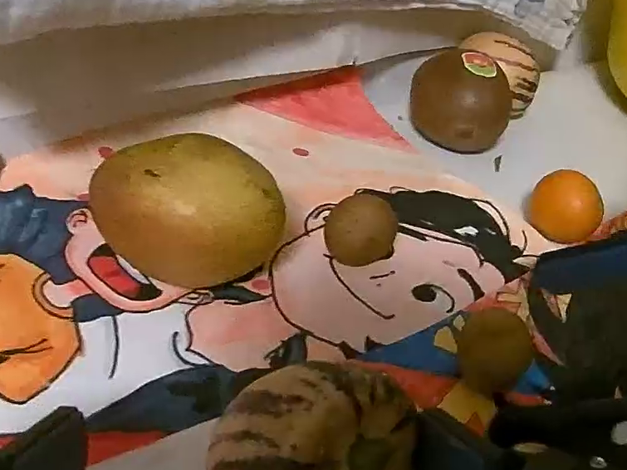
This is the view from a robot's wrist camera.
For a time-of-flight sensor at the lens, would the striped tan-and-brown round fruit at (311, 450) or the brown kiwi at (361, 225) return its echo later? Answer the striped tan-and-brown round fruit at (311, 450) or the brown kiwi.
the brown kiwi

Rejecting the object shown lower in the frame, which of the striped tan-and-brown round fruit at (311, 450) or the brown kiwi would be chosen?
the brown kiwi

